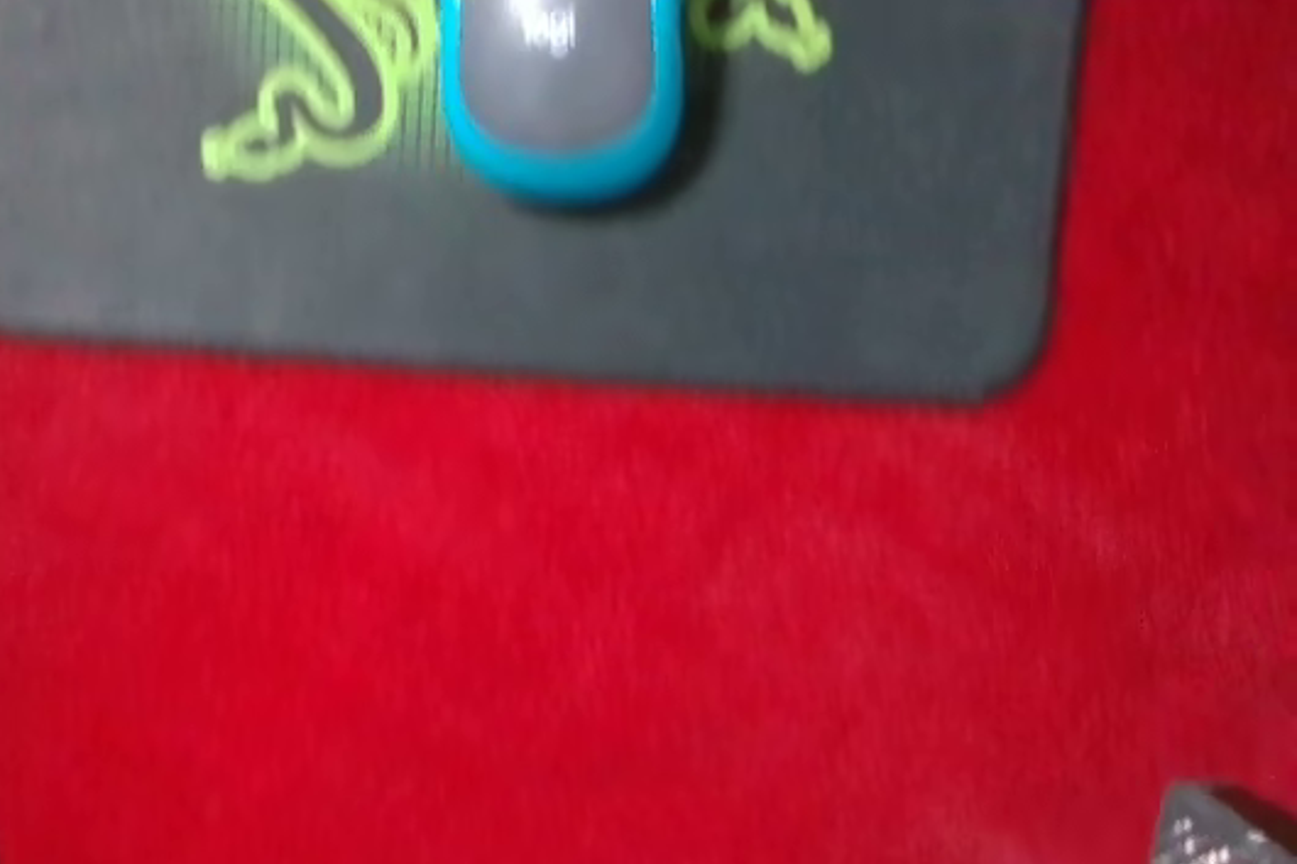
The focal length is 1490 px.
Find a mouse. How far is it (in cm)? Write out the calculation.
Pixel: (559, 25)
Opposite edges: (444, 68), (683, 68)
Apparent span = 683 - 444 = 239 px
Real span ≈ 5.3 cm
Distance from the camera = focal length × real span / apparent span = 1490 × 5.3 / 239 = 33.0 cm
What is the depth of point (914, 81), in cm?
35.3
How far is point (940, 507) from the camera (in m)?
0.363
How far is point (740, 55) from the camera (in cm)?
35.6
